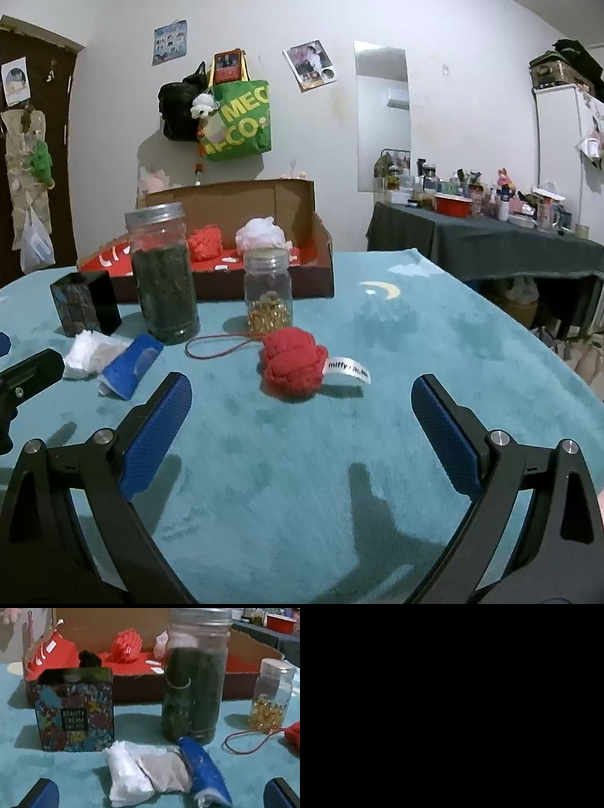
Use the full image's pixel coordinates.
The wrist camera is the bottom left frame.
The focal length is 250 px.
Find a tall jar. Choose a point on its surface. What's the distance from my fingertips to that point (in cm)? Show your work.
Where the fingertips would meet: at (160, 774), depth ≈ 13.1 cm
Tall jar: at (197, 674), depth ≈ 20.3 cm
Ahead = object depth - fingertip depth = 20.3 - 13.1 = 7.2 cm
Right of the fingertips ≈ 3.0 cm
Down from the fingertips ≈ -6.3 cm
Distance = √(ahead² + right² + down²) = √(7.2² + 3.0² + (-6.3)²) = 10.0 cm
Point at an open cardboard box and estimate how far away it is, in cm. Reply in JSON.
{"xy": [144, 622], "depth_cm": 50.9}
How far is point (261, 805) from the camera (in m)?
0.163
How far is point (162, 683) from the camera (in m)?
0.298
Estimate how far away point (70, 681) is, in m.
0.188
